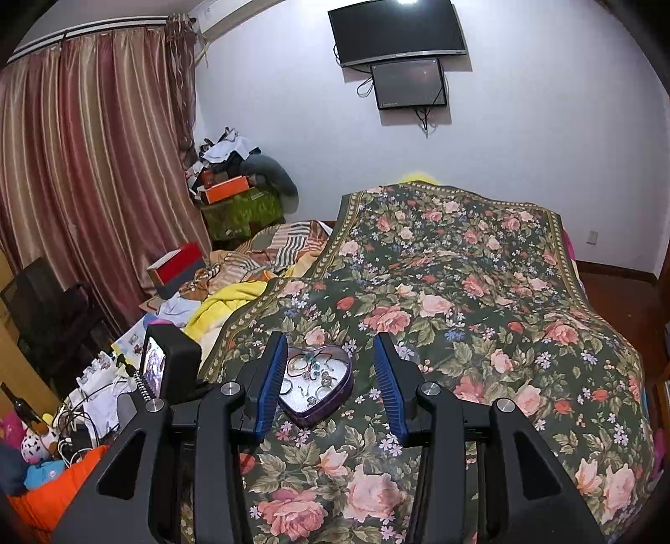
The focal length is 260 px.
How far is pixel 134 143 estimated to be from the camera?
1269mm

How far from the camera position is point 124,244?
133.9cm

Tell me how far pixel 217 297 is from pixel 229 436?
579 mm

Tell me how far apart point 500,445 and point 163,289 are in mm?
1351

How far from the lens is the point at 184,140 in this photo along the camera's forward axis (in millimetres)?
1684

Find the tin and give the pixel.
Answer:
(322, 408)

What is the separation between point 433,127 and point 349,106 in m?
0.523

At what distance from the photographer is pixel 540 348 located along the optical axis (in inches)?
8.91

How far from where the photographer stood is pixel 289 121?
61.08 inches

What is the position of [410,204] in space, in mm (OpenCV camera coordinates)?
(267, -231, 773)

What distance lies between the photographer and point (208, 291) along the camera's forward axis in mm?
871

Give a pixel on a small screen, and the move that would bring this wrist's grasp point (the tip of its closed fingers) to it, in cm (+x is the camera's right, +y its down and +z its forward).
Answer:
[167,364], offset (-12.3, 3.0, 3.3)

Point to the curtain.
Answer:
[84,167]

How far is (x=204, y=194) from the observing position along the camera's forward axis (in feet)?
5.180

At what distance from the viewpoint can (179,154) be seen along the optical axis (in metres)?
1.673

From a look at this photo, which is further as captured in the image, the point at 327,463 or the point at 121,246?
the point at 121,246

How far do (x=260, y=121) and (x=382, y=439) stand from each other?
2010 millimetres

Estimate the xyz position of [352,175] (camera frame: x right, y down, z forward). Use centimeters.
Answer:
(17.2, -66.9, 160.6)

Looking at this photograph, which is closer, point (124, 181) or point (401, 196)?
point (401, 196)

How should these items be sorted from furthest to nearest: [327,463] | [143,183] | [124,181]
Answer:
[143,183]
[124,181]
[327,463]
